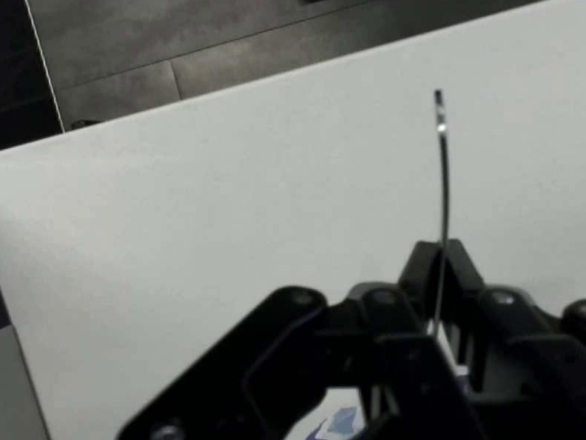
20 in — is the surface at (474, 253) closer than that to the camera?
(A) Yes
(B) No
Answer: A
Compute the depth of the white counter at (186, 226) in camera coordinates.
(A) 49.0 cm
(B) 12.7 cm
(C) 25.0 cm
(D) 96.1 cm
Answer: C
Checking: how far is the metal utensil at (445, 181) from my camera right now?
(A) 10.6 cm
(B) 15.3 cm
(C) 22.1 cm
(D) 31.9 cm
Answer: C
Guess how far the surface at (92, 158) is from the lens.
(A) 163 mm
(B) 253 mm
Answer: B
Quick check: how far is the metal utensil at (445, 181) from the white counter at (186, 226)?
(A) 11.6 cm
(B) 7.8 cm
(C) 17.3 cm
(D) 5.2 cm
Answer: A
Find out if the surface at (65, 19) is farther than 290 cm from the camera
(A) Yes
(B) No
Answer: B
